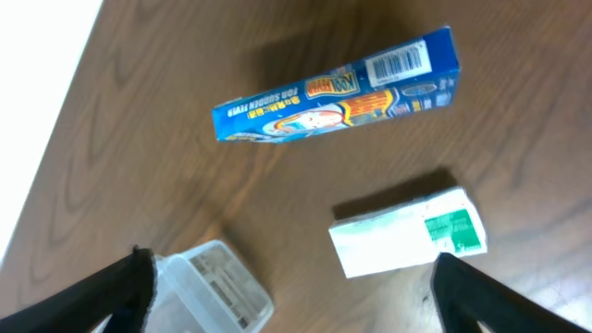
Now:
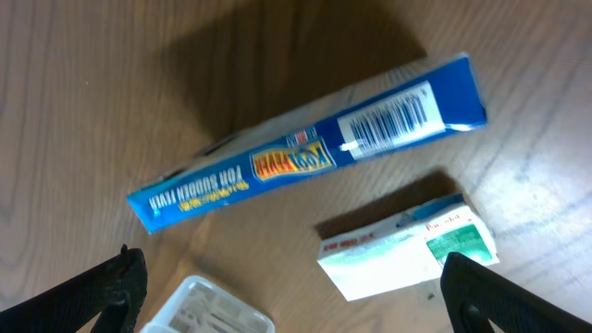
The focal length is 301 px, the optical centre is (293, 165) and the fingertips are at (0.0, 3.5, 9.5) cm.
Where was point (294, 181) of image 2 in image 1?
[330, 102]
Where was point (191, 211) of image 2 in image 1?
[255, 119]
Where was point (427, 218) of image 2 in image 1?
[427, 198]
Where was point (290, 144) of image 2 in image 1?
[333, 74]
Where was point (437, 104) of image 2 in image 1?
[428, 54]
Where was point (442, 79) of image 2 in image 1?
[433, 38]
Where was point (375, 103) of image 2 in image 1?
[390, 51]
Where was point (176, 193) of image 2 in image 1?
[248, 105]
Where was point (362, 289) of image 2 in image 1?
[362, 266]
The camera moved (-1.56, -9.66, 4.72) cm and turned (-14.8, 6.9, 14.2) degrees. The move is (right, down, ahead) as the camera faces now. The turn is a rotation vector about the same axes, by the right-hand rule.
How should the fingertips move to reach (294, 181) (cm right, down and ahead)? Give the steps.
In image 1: (330, 102)
Lens distortion: small
Without the rotation = (330, 102) rotated by (14.8, -6.9, -14.2) degrees = (267, 12)
Disparity in y = 12 − 181 = -169 px
Pixels from centre = 12 − 165 = -153 px
Depth = (focal length × move down − pixels from centre × move ahead) / disparity = (301 × (-9.66) − (-153) × 4.72) / (-169) = (-2907.66 − (-722.16)) / (-169) = -2185.5 / (-169) = 12.9 cm
Right of the camera = (x − centre x) × depth / focal length = (294 − 293) × 12.9 / 301 = 0.0 cm
Down from the camera = (y − centre y) × depth / focal length = (181 − 165) × 12.9 / 301 = 0.7 cm
Offset = (right, down, depth) − fingertips = (0.0, 0.7, 12.9) − (0.0, 3.5, 9.5) = (0.0, -2.8, 3.4) cm
Is that point where the fingertips would close? no
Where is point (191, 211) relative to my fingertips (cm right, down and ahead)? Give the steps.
In image 1: (255, 119)
Lens distortion: small
Without the rotation = (255, 119) rotated by (14.8, -6.9, -14.2) degrees = (192, 50)
Disparity in y = 50 − 211 = -161 px
Pixels from centre = 50 − 165 = -115 px
Depth = (focal length × move down − pixels from centre × move ahead) / disparity = (301 × (-9.66) − (-115) × 4.72) / (-161) = (-2907.66 − (-542.8)) / (-161) = -2364.86 / (-161) = 14.7 cm
Right of the camera = (x − centre x) × depth / focal length = (191 − 293) × 14.7 / 301 = -5.0 cm
Down from the camera = (y − centre y) × depth / focal length = (211 − 165) × 14.7 / 301 = 2.2 cm
Offset = (right, down, depth) − fingertips = (-5.0, 2.2, 14.7) − (0.0, 3.5, 9.5) = (-5.0, -1.3, 5.2) cm
Is that point where the fingertips would close? no
